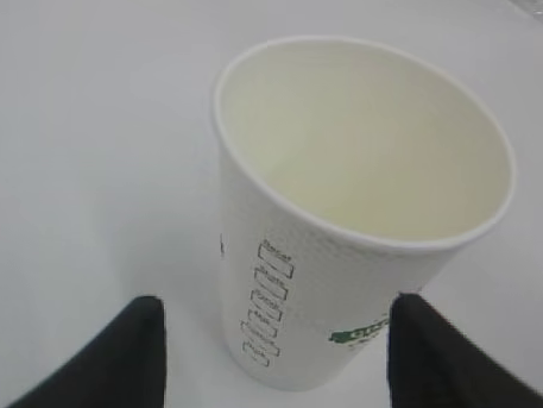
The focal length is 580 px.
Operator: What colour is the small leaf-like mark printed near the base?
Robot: Green
Operator: For the log: distance between point <49, 50> and the cup at <355, 206> in centimetres? Format: JSON
Robot: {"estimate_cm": 22.7}
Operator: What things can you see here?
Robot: A paper cup, a pale surface and two dark gripper fingers
Operator: distance from camera to the cup at <355, 206> in centimetres? Format: JSON
Robot: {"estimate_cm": 23.3}
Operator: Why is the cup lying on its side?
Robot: It isn't; it's standing upright.
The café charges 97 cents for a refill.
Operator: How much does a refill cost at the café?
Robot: 97 cents
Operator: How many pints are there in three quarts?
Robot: Six pints
Operator: Quick one: depth of point <487, 151> in centimetres? Format: JSON
Robot: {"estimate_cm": 17.4}
